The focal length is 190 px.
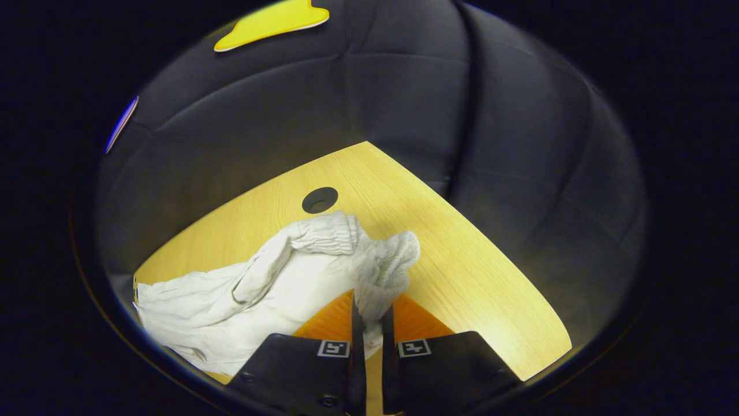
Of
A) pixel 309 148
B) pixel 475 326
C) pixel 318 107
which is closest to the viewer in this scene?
pixel 475 326

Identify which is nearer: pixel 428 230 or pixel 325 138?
pixel 428 230

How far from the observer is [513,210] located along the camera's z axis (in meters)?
0.341

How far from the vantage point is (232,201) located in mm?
321

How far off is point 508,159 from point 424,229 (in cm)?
30.0

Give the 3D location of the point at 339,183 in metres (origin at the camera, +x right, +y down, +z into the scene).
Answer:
(-0.051, -0.054, 0.296)

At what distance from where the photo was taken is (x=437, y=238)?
0.190 m

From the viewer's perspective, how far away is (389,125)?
1.117ft

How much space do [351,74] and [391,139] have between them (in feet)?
0.606

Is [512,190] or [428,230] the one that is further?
[512,190]

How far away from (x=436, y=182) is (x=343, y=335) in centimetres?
44.3

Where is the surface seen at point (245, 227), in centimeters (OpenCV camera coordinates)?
(-20.7, 2.8, 25.4)

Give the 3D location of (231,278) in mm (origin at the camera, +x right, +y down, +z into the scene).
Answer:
(-175, 93, 169)

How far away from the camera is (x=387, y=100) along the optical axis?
11.40 inches

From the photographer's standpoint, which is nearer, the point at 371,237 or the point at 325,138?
the point at 371,237

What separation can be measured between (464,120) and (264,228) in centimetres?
45.5

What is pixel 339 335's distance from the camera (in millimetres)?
77

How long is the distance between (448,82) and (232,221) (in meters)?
0.517

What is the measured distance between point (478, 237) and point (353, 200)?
17.4 centimetres

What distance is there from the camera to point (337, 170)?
0.327 m

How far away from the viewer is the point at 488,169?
353 millimetres

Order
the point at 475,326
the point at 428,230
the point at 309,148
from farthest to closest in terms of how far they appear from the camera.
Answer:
the point at 309,148 → the point at 428,230 → the point at 475,326

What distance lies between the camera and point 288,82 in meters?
0.188
